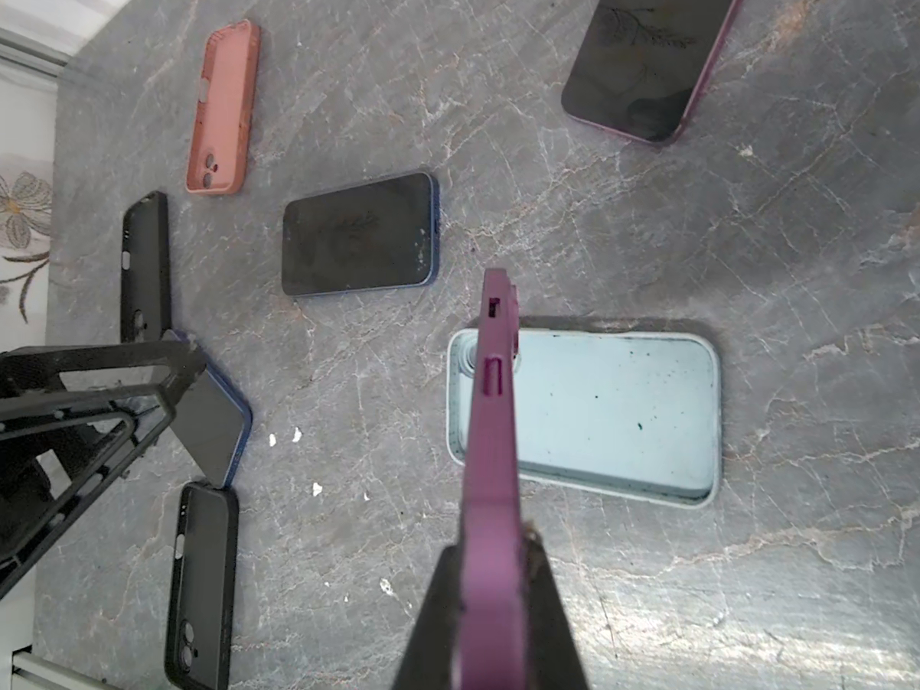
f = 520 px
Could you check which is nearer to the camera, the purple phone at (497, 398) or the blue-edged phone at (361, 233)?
The purple phone is nearer the lens.
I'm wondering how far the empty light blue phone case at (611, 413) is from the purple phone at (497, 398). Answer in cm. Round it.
Around 19 centimeters.
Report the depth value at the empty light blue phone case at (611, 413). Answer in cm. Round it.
27 centimeters.
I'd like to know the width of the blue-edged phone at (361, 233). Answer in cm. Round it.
Approximately 7 centimeters.
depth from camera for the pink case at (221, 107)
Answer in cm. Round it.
It's 49 centimeters away.
